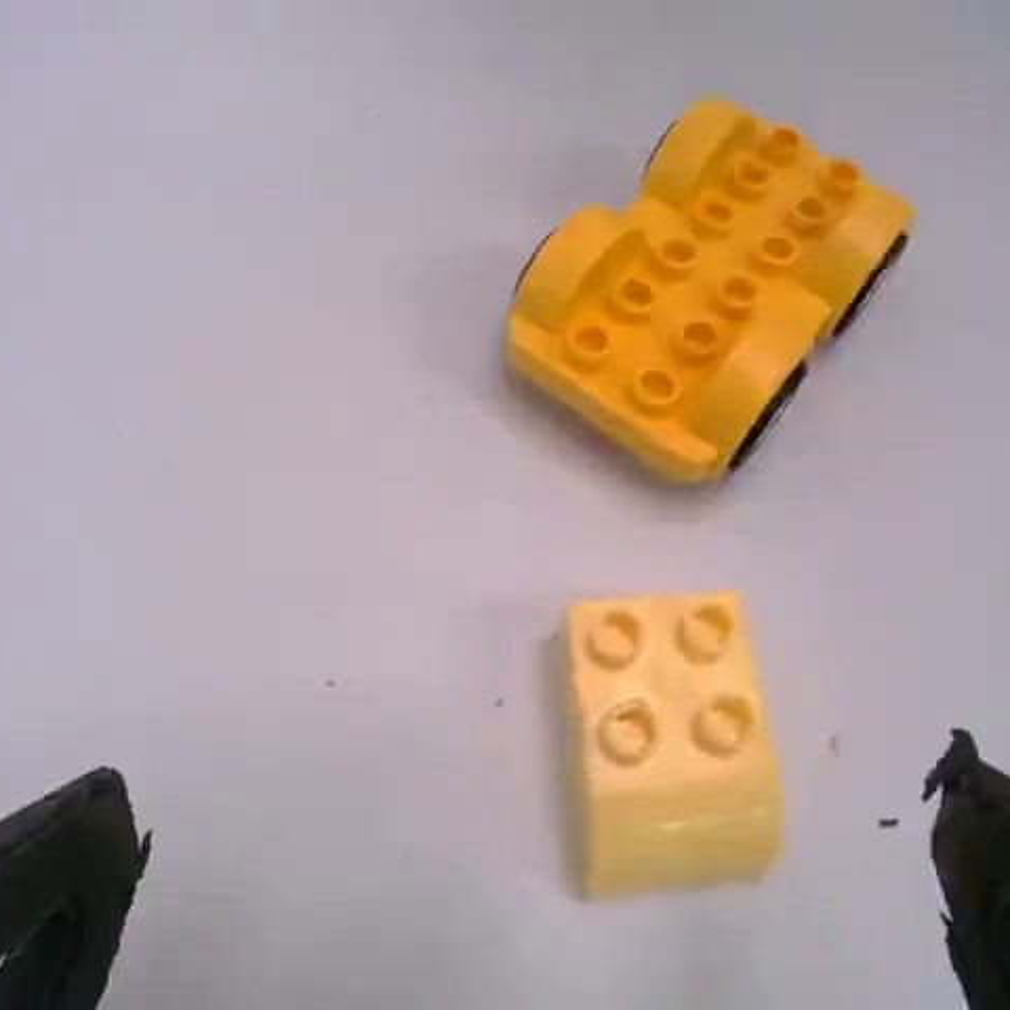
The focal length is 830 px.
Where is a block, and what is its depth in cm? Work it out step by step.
Pixel: (676, 794)
Opposite edges: (655, 596), (684, 887)
Span in pixels = √((684 - 655)² + (887 - 596)²) = 292 px
Physical span ≈ 5.0 cm
Depth = focal length · physical span / span in pixels = 830 · 5.0 / 292 = 14.2 cm
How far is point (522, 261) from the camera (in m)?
0.204
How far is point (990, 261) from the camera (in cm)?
21.8
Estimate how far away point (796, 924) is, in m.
0.144
